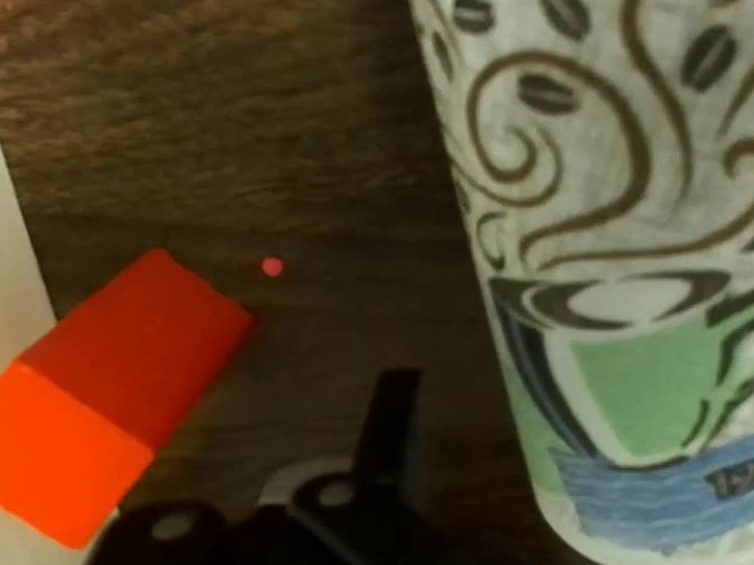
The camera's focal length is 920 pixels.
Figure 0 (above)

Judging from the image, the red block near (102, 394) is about six centimetres long.
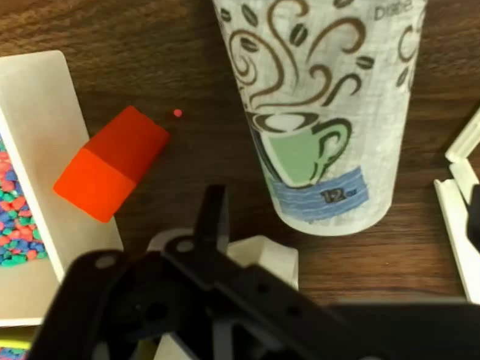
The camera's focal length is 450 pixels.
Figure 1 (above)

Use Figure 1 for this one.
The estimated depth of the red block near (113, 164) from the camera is twenty centimetres.
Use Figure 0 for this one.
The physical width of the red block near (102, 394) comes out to three centimetres.
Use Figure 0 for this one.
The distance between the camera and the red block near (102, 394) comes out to sixteen centimetres.
